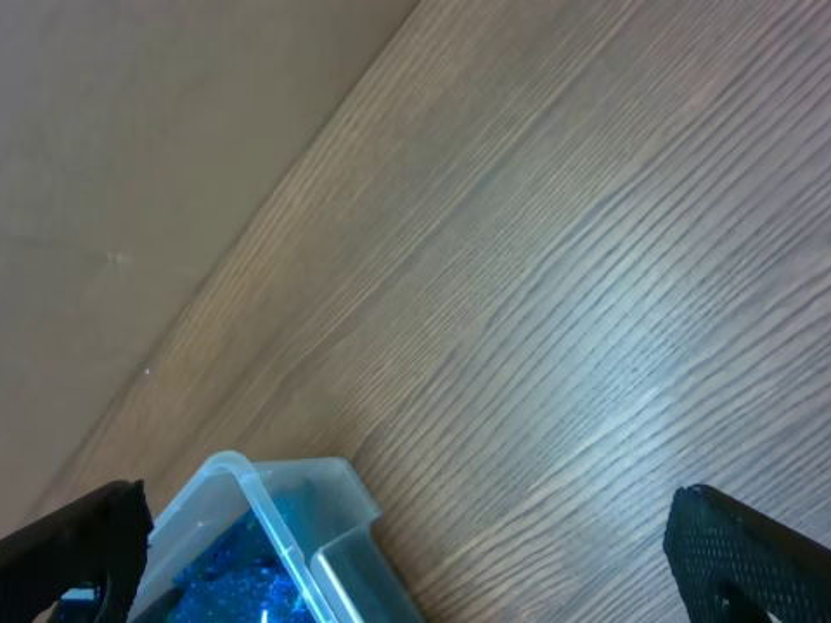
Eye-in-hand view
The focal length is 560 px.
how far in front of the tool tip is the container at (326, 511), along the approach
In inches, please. 10.4 inches.
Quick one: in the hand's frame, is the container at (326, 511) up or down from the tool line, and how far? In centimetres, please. Down by 25.8 centimetres.
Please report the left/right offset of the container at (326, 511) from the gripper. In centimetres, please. Left by 6.6 centimetres.
